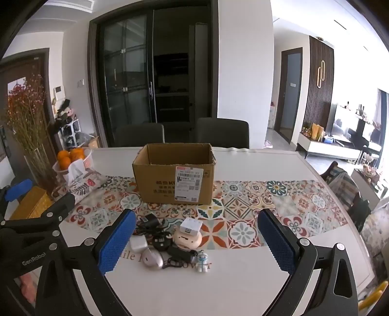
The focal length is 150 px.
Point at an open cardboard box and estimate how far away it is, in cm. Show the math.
Position in the image: (173, 172)
Endpoints: (133, 173), (214, 174)
Apparent span = sqrt((214 - 133)^2 + (174 - 173)^2) = 81 px
True span: about 23.4 cm
Distance from the camera = focal length * true span / apparent span = 150 * 23.4 / 81 = 43.3 cm
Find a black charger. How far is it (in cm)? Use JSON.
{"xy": [151, 220], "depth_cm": 37.8}
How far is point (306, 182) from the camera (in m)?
0.559
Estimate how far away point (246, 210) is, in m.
0.457
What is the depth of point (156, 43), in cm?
133.7
